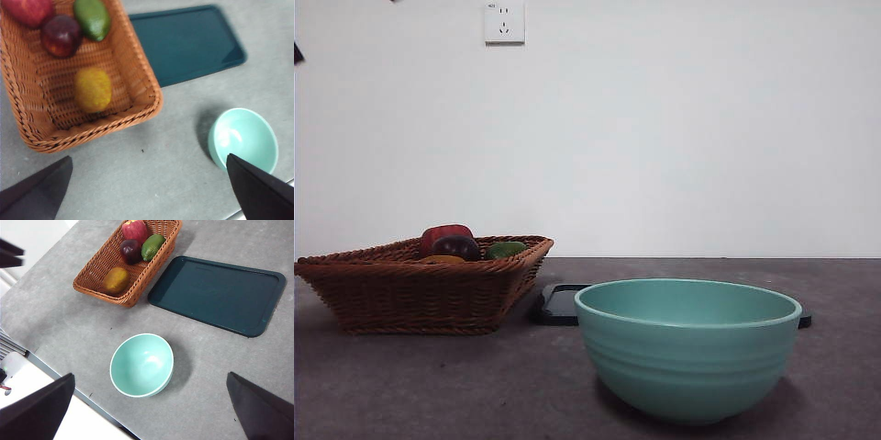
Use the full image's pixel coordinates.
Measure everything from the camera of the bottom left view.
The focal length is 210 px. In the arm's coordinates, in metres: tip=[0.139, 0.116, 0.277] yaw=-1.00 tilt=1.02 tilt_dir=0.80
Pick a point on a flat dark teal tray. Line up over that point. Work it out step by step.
Flat dark teal tray: at (216, 293)
Where the gripper would land: (207, 439)
Error right in the picture: about 0.063 m
Error up in the picture: about 0.279 m
Picture right, in the arm's axes = (cos(yaw), sin(yaw)) = (cos(-1.00), sin(-1.00)) = (0.540, -0.841)
Picture up, in the arm's axes = (-sin(yaw), cos(yaw)) = (0.841, 0.540)
Move = error right * picture right + error up * picture up = 0.063 * (0.540, -0.841) + 0.279 * (0.841, 0.540) = (0.269, 0.098) m
Target = tip + move = (0.139, 0.116) + (0.269, 0.098) = (0.408, 0.214) m
Distance to move = sqrt(0.269^2 + 0.098^2) = 0.286 m
Already lined up (within 0.02 m)? 0.286 >= 0.02, so no
